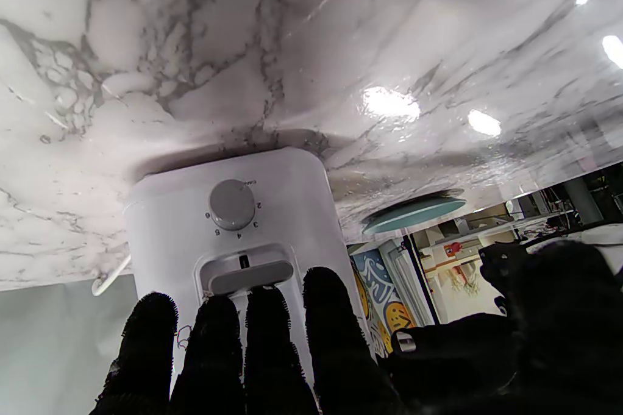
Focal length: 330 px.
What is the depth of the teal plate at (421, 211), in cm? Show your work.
Physical size: about 15.4 cm
Edge pixels: (365, 228), (459, 199)
Size in the image = sqrt((459 - 365)^2 + (228 - 199)^2) = 98 px
Depth = focal length * physical size / size in the image = 330 * 15.4 / 98 = 51.9 cm
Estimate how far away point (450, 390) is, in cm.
26.9
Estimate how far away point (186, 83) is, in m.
0.150
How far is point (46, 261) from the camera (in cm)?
36.2
